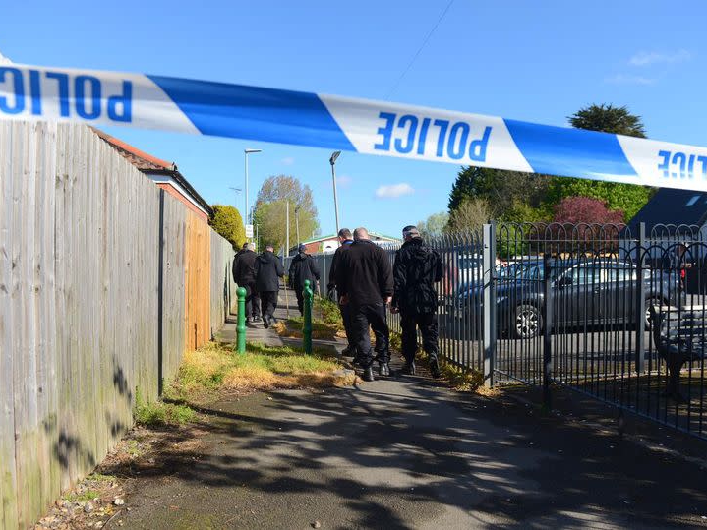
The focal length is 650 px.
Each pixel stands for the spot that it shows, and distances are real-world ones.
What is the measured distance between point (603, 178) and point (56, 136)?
2.94m

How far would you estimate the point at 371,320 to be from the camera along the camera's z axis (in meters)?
8.08

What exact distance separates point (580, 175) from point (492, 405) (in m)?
3.88

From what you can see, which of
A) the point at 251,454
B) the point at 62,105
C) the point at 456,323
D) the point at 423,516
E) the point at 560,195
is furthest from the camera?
the point at 560,195

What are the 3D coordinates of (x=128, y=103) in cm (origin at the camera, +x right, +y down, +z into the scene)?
(-86, -62, 249)

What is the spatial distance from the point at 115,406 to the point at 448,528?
2665 mm

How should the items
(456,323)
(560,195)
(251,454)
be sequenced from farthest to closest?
(560,195)
(456,323)
(251,454)

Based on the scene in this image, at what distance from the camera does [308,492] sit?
13.8 feet

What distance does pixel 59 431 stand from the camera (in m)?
3.70

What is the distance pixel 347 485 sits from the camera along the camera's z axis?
4.33 meters

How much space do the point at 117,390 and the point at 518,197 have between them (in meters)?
63.9

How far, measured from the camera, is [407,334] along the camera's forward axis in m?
8.33

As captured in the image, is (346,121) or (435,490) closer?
(346,121)

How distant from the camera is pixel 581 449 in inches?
201

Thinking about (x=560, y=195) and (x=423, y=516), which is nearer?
(x=423, y=516)

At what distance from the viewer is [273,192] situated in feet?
253

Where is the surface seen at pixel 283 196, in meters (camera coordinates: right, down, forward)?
(-8.31, -8.19, 77.48)

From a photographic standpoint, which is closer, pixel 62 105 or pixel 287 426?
pixel 62 105

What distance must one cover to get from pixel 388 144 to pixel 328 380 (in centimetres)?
514

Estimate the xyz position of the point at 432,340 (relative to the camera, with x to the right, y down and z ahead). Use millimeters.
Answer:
(978, 941, 8081)

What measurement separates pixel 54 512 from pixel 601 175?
3419 mm

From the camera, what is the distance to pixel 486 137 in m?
2.98

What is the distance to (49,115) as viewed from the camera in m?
2.35
